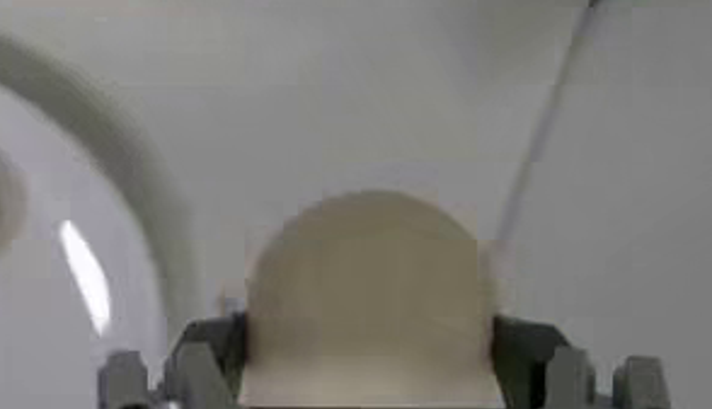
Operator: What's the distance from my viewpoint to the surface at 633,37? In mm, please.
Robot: Roughly 544 mm.
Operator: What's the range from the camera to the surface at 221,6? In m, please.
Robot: Roughly 0.485 m.
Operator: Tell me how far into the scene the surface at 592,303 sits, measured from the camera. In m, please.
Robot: Roughly 0.519 m.
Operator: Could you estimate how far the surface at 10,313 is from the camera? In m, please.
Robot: Roughly 0.452 m.
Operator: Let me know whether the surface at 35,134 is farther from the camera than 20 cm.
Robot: Yep.
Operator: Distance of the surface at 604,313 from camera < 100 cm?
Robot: Yep.
